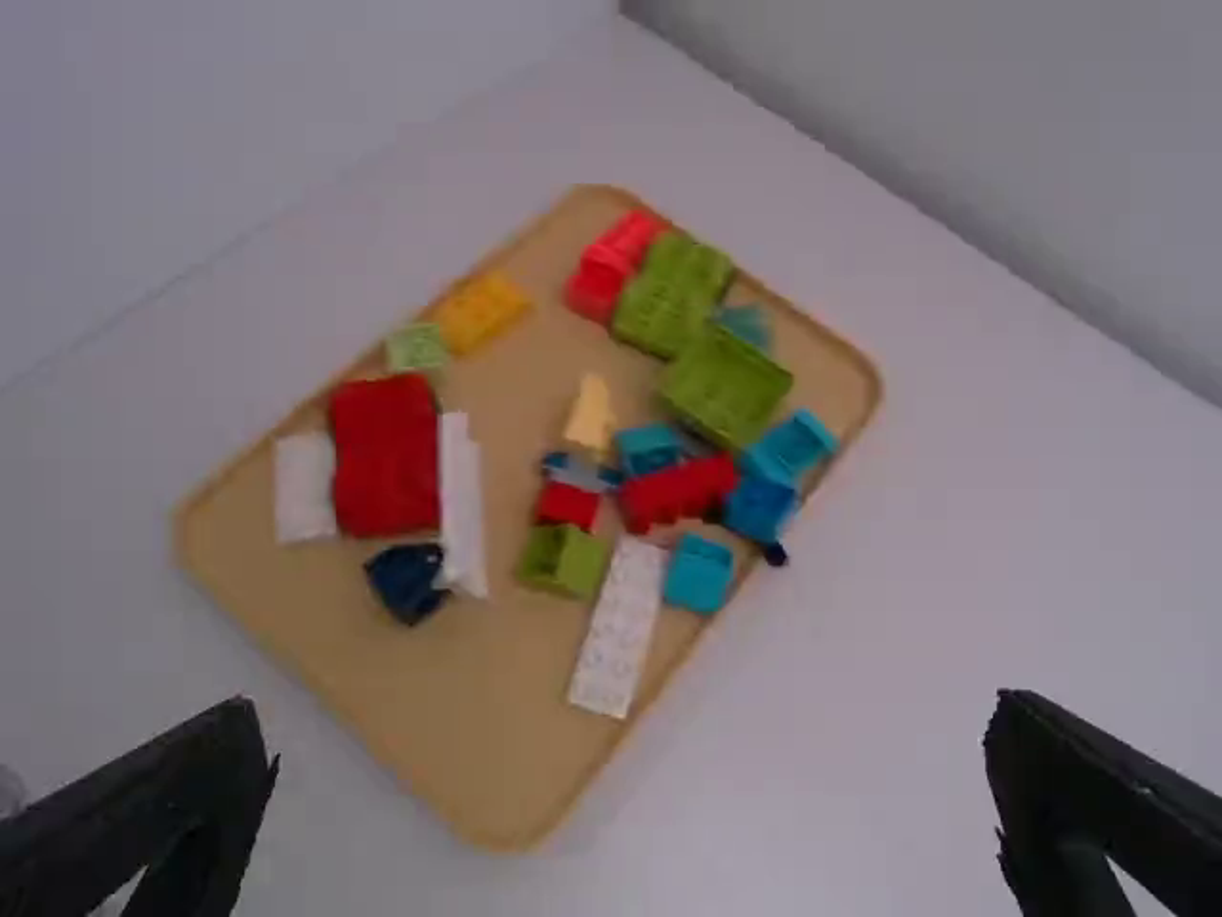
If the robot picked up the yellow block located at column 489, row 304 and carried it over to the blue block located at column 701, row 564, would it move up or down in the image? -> down
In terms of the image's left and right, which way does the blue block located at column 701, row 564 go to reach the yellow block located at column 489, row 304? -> left
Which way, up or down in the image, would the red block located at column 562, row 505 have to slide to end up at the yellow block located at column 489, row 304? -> up
